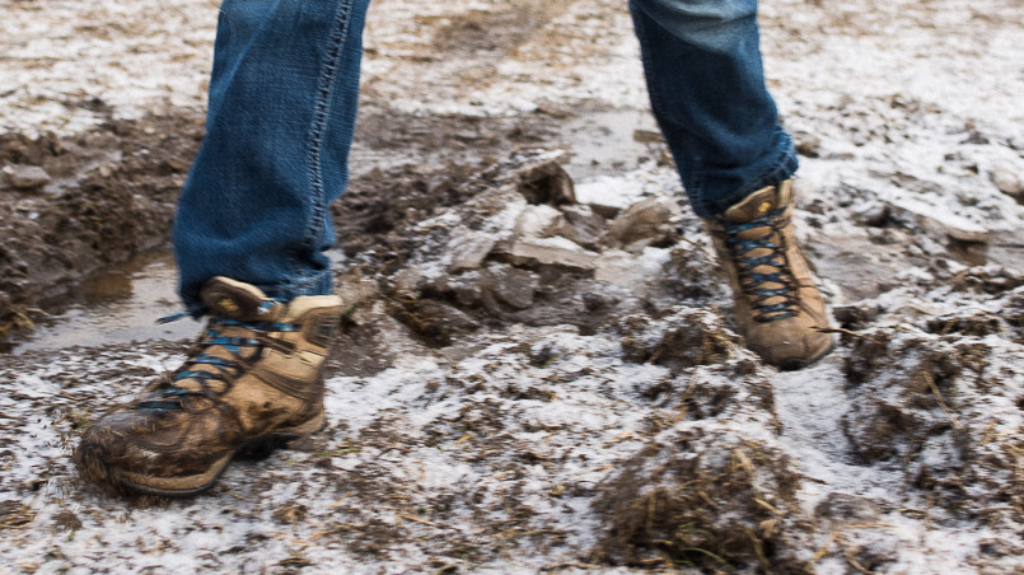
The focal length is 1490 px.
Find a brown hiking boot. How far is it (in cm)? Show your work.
Pixel: (219, 396)
Endpoints: (102, 487), (344, 302)
Apparent size = sqrt((344 - 102)**2 + (487 - 302)**2) = 305 px
Actual size ~ 25.4 cm
Distance = focal length * actual size / apparent size = 1490 * 25.4 / 305 = 124.1 cm
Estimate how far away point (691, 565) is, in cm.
109.9
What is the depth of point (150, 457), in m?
1.19
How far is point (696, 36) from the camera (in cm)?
146.3
